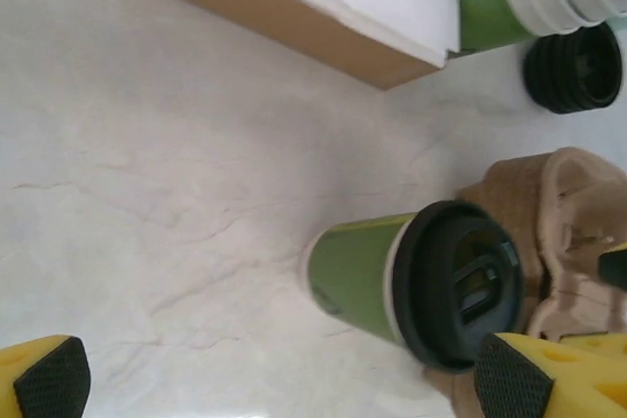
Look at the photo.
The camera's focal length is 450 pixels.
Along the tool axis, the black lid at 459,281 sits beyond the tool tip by 104 mm.
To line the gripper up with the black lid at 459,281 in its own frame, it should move 86 mm to the right and 61 mm down.
